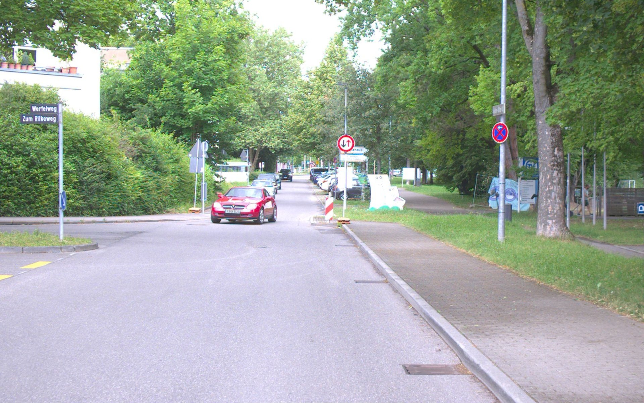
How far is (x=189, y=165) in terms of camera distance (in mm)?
47867

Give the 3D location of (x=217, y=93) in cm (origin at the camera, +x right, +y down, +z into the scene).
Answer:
(-544, -552, 6132)

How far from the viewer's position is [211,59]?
199 feet

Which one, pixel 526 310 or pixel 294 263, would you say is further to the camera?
pixel 294 263

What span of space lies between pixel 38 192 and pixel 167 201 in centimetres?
873

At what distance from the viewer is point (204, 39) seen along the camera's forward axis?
60.7 meters

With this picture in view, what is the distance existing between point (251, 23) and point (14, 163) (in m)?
34.0

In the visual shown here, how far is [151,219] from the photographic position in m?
37.9

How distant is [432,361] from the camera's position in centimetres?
998

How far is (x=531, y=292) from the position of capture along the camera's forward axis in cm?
1510

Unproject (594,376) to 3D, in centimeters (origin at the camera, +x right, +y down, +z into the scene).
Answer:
(203, 132, 850)

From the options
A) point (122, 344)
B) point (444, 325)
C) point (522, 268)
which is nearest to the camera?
point (122, 344)

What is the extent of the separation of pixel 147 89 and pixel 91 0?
119ft

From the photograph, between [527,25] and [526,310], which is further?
[527,25]

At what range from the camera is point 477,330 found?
11299 mm

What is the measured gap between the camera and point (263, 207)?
3916 cm

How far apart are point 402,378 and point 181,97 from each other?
172 feet

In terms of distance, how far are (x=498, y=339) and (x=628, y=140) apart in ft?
103

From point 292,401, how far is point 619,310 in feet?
19.1

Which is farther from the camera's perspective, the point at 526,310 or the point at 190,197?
the point at 190,197

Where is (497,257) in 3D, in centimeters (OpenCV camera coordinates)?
(321, 108, 2072)

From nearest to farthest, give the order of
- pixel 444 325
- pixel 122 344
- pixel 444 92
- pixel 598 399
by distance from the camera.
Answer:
pixel 598 399, pixel 122 344, pixel 444 325, pixel 444 92

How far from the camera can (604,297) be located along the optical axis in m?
13.6
